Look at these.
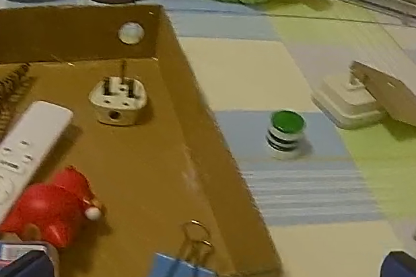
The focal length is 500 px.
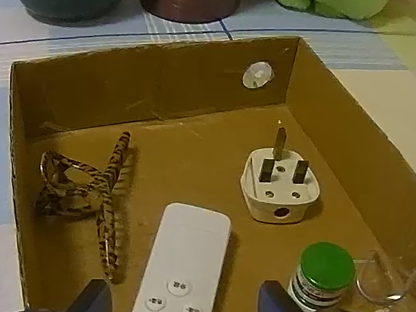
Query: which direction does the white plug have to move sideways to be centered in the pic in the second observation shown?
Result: left
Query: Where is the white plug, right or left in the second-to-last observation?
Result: left
